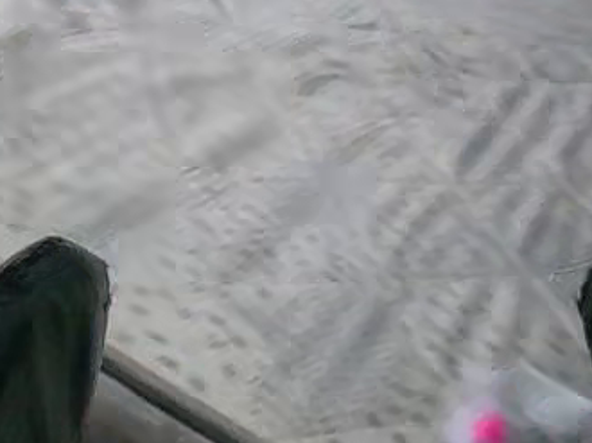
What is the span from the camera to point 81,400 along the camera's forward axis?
9.1 cm

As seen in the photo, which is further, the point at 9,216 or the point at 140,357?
the point at 9,216

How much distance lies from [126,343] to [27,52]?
1.095 ft

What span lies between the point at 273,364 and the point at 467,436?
0.095 meters

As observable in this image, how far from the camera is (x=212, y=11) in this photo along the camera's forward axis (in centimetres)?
71.7

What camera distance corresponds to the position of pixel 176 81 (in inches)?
22.77

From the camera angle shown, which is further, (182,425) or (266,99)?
(266,99)

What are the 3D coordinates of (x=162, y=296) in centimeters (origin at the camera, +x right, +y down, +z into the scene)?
(-6.9, 3.9, 37.3)

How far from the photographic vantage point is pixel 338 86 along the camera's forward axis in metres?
0.618

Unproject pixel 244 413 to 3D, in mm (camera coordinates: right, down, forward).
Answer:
(-23, 85, 321)

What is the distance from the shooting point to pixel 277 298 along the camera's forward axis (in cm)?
38.6

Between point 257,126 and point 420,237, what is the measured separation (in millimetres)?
156

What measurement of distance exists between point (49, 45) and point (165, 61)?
0.096 metres

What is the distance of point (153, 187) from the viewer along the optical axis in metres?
0.452

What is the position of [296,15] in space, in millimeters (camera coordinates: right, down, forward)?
(1, -208, 745)

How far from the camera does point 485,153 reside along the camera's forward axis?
565mm

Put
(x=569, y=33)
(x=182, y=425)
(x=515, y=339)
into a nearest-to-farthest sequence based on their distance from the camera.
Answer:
(x=182, y=425)
(x=515, y=339)
(x=569, y=33)

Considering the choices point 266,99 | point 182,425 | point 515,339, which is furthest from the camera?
point 266,99

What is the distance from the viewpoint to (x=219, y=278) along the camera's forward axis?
0.391 metres

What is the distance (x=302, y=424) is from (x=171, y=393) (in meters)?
0.060

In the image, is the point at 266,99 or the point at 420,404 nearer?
the point at 420,404

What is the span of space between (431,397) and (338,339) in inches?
2.13

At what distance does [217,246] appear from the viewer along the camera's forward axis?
0.414 m
